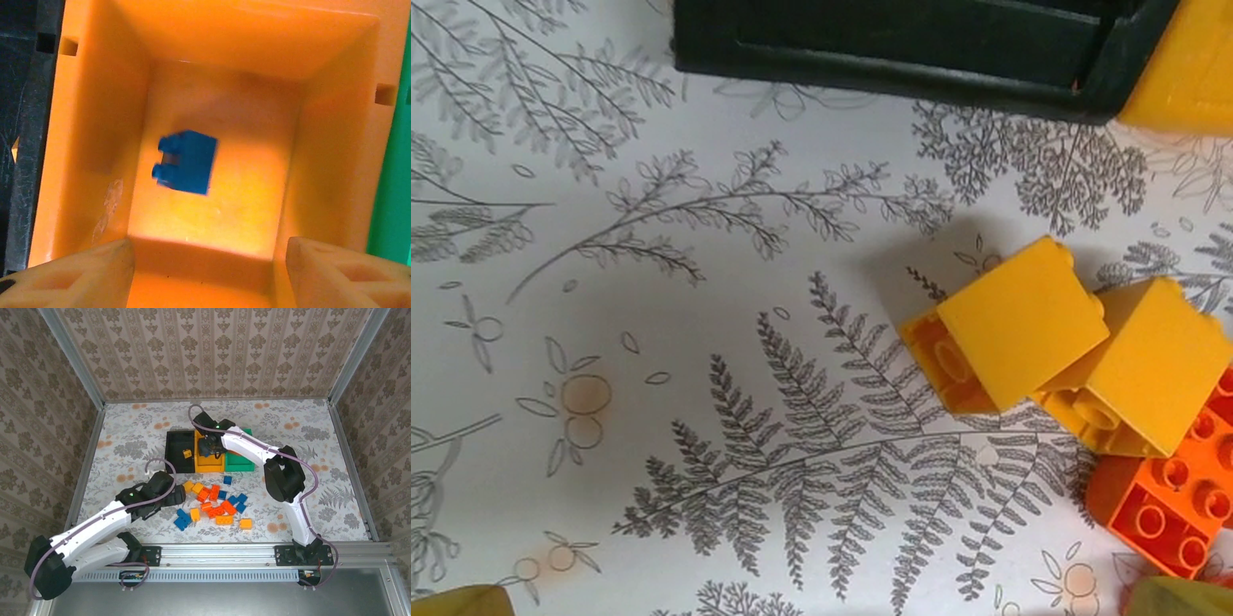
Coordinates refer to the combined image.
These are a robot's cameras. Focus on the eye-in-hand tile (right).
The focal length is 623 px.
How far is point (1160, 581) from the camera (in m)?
0.085
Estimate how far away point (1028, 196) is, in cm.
19.5
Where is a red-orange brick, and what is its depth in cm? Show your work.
Pixel: (1178, 486)
Edge pixels: (1132, 546), (1228, 370)
Apparent span = sqrt((1228 - 1132)^2 + (546 - 370)^2) = 200 px
Physical span ≈ 5.9 cm
Depth = focal length * physical span / apparent span = 623 * 5.9 / 200 = 18.4 cm
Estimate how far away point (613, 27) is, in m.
0.175
